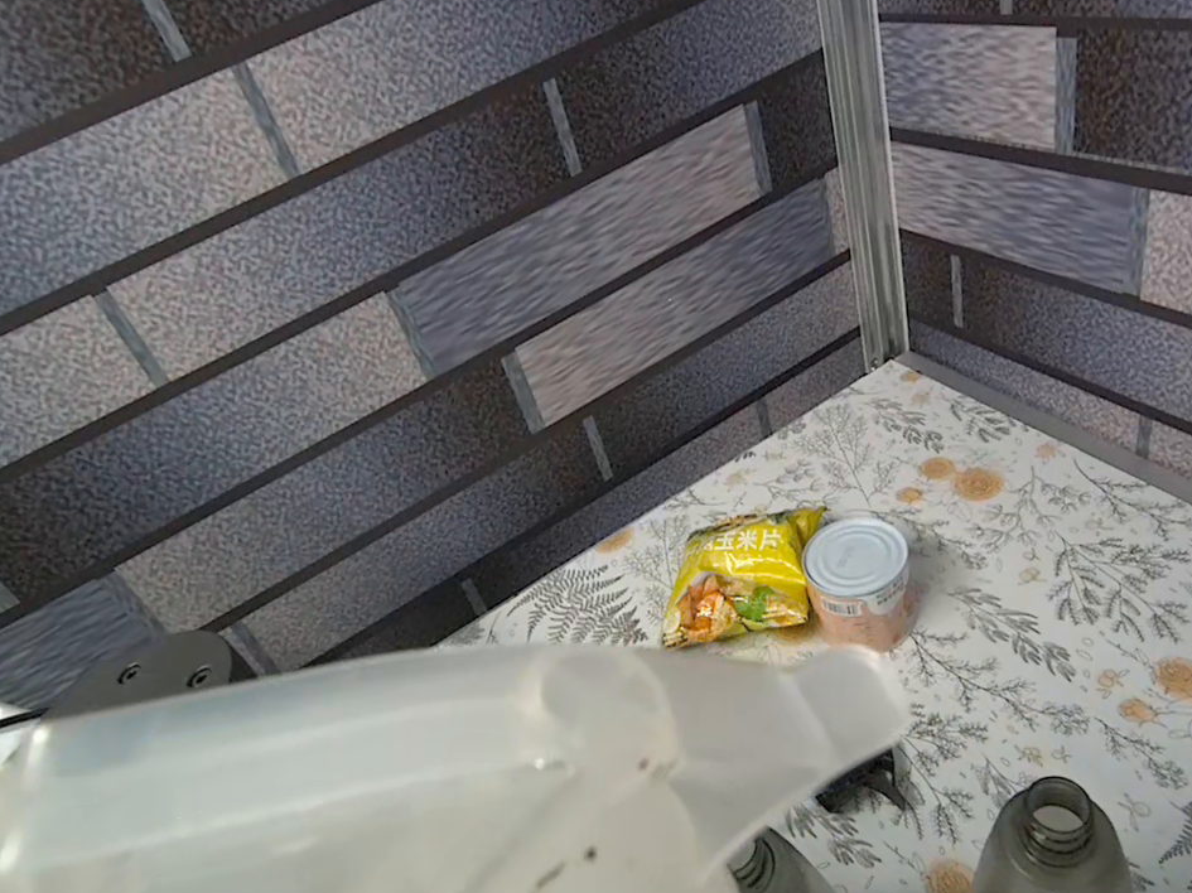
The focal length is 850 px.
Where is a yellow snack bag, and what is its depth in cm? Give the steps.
Location: (739, 587)
Opposite edges: (733, 518), (752, 630)
Apparent size = √((752 - 733)² + (630 - 518)²) = 114 px
Real size ≈ 9.1 cm
Depth = focal length × real size / apparent size = 850 × 9.1 / 114 = 67.9 cm
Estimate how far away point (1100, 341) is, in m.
0.693
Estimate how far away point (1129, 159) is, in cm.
59.8
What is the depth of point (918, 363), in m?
0.864
